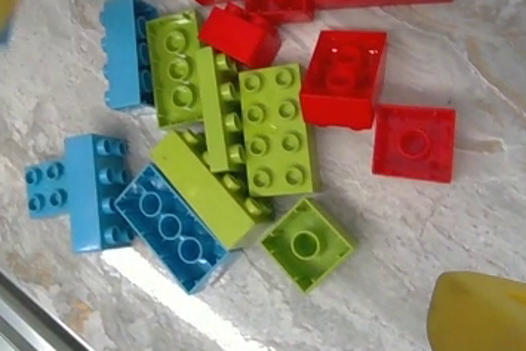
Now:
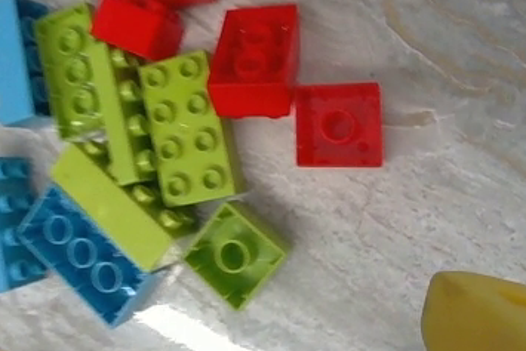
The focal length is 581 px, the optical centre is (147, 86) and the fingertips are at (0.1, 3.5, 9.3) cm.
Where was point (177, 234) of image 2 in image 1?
[257, 220]
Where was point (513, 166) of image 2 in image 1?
out of view
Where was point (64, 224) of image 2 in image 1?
[157, 200]
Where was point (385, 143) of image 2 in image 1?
[455, 163]
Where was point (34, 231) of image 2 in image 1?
[128, 203]
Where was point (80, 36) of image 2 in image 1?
[186, 38]
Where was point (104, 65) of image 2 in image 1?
[208, 67]
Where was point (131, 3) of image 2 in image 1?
[237, 15]
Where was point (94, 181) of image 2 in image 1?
[189, 165]
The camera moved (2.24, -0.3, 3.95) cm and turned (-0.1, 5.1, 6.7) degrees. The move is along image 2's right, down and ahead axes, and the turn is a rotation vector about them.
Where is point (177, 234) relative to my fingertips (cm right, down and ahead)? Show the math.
Same point in image 1: (257, 220)
Lens distortion: small
Corrected for the turn = (257, 220) rotated by (0.1, -5.1, -6.7) degrees = (219, 207)
Parallax in x = 219 - 177 = 42 px
Pixels from centre = 219 - 147 = 72 px
Depth = (focal length · move right - pixels from centre · move ahead) / parallax = (581 · 2.24 - 72 · 3.95) / 42 = (1301.44 - 284.4) / 42 = 1017.04 / 42 = 24.2 cm
Right of the camera = (x - centre x) · depth / focal length = (177 - 147) · 24.2 / 581 = 1.2 cm
Down from the camera = (y - centre y) · depth / focal length = (234 - 86) · 24.2 / 581 = 6.2 cm
Offset = (right, down, depth) - fingertips = (1.2, 6.2, 24.2) - (0.1, 3.5, 9.3) = (1.1, 2.7, 14.9) cm
Would the fingertips close on that exact spot? no
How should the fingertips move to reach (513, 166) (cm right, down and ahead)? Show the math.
Same point in image 1: out of view, so can't triangulate
Depth ≈ 21.5 cm
Right of the camera ≈ 13.7 cm
Down from the camera ≈ 3.0 cm
Offset = (right, down, depth) - fingertips = (13.7, 3.0, 21.5) - (0.1, 3.5, 9.3) = (13.6, -0.5, 12.2) cm
Would the fingertips close on that exact spot? no
